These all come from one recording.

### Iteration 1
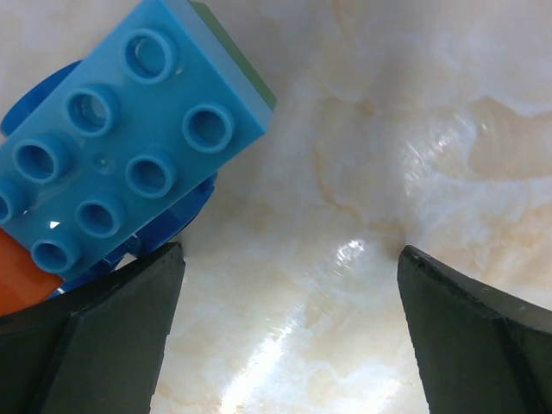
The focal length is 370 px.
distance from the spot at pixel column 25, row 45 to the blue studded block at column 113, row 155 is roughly seven centimetres
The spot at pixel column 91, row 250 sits ten centimetres from the camera.
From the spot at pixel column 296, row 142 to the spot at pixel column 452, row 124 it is five centimetres.
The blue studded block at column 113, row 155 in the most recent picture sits nine centimetres from the camera.

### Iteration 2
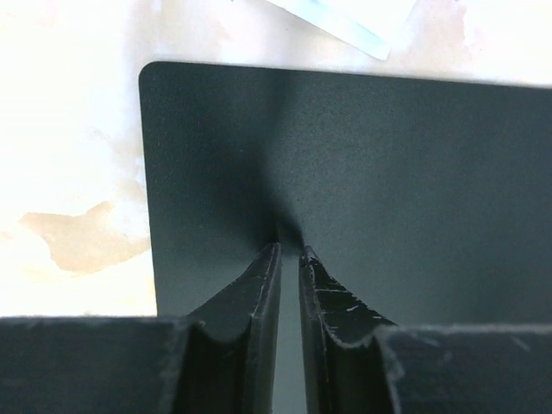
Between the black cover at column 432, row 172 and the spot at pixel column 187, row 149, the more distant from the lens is the black cover at column 432, row 172.
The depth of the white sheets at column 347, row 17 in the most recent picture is twelve centimetres.

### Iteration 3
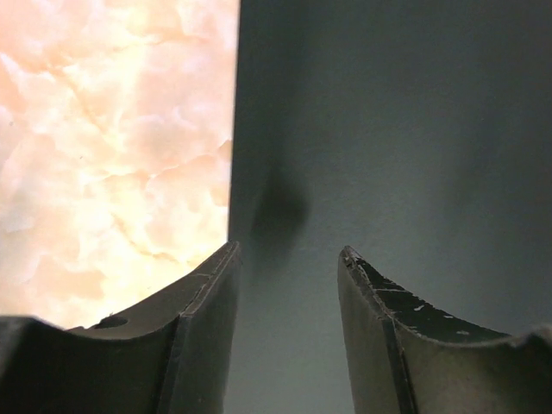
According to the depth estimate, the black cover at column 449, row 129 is seventeen centimetres from the camera.
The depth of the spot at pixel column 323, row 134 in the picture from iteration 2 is fourteen centimetres.
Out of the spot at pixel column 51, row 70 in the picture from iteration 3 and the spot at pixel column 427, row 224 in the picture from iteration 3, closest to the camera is the spot at pixel column 51, row 70 in the picture from iteration 3.
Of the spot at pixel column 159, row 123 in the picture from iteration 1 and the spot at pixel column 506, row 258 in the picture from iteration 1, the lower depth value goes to the spot at pixel column 159, row 123 in the picture from iteration 1.
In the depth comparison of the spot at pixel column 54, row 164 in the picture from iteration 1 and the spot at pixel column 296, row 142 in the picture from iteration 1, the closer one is the spot at pixel column 54, row 164 in the picture from iteration 1.
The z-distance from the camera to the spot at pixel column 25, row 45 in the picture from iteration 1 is twelve centimetres.
